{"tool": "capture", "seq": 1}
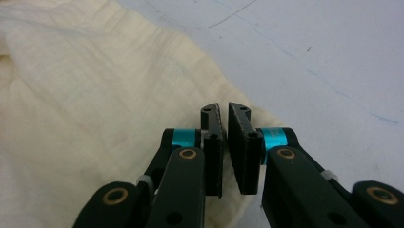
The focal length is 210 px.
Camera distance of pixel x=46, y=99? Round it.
approx. 10 cm
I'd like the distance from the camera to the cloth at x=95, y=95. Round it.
approx. 10 cm
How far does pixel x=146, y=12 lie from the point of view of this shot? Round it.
approx. 15 cm
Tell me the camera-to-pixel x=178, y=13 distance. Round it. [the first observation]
approx. 15 cm
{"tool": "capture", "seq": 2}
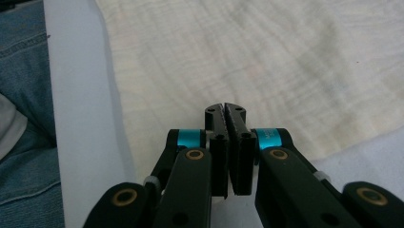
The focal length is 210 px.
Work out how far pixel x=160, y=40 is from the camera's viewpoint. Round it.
approx. 14 cm
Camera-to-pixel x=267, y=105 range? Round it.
approx. 12 cm
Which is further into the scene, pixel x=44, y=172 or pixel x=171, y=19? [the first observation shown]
pixel x=171, y=19
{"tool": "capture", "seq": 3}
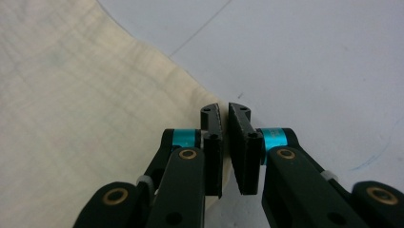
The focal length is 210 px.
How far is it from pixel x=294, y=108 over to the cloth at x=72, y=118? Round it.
approx. 14 cm
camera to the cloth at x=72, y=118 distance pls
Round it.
approx. 13 cm
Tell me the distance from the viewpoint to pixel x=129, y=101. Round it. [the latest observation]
approx. 13 cm
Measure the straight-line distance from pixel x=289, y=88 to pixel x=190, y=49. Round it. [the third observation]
approx. 7 cm
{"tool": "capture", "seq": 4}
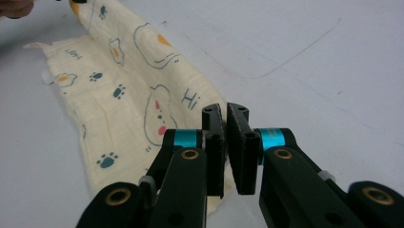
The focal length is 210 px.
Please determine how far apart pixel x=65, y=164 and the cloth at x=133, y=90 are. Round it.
approx. 9 cm
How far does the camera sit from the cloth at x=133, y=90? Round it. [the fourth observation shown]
approx. 22 cm
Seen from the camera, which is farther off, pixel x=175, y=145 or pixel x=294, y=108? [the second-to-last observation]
pixel x=294, y=108
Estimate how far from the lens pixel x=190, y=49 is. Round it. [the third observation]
approx. 14 cm
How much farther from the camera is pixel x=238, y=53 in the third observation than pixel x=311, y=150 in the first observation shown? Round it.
3 cm
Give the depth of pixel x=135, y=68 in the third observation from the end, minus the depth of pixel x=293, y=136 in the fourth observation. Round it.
5 cm
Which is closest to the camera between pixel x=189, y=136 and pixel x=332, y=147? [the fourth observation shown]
pixel x=189, y=136
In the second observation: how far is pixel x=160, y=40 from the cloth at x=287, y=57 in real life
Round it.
approx. 8 cm
